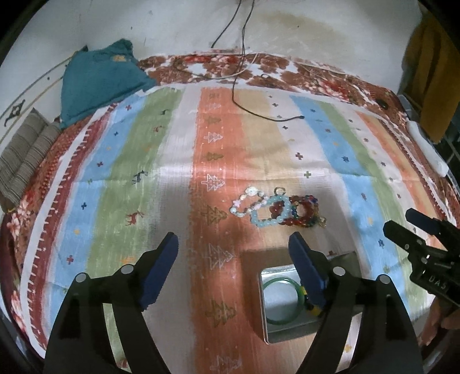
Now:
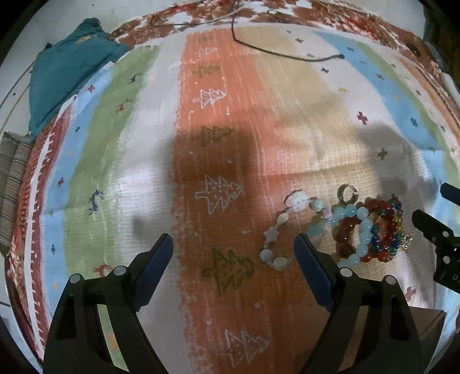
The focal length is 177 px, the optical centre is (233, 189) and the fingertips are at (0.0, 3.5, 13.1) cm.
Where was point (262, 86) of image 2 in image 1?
[243, 135]
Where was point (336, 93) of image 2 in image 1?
[286, 142]
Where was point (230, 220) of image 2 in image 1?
[217, 195]
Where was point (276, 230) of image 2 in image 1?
[239, 201]
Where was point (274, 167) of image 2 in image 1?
[241, 175]
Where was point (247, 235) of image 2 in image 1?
[224, 202]
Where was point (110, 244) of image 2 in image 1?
[145, 201]
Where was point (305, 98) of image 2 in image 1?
[266, 144]
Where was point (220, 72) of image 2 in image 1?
[221, 123]
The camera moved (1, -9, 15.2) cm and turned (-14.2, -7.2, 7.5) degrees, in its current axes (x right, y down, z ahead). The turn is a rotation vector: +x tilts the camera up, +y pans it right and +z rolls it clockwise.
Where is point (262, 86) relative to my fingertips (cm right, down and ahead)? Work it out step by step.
In image 1: (243, 135)
Lens distortion: too large to triangulate
Depth ≈ 19.8 cm
Right of the camera ≈ 3.8 cm
Down from the camera ≈ -13.3 cm
Offset = (right, down, depth) - fingertips = (3.8, -13.3, 19.8) - (0.0, 3.5, 13.1) = (3.8, -16.8, 6.7) cm
Would closing now pinch that exact spot? no
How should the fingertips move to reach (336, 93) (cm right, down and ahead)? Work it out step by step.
In image 1: (286, 142)
Lens distortion: too large to triangulate
Depth ≈ 18.7 cm
Right of the camera ≈ 14.3 cm
Down from the camera ≈ -13.3 cm
Offset = (right, down, depth) - fingertips = (14.3, -13.3, 18.7) - (0.0, 3.5, 13.1) = (14.3, -16.8, 5.6) cm
Would closing now pinch that exact spot? no
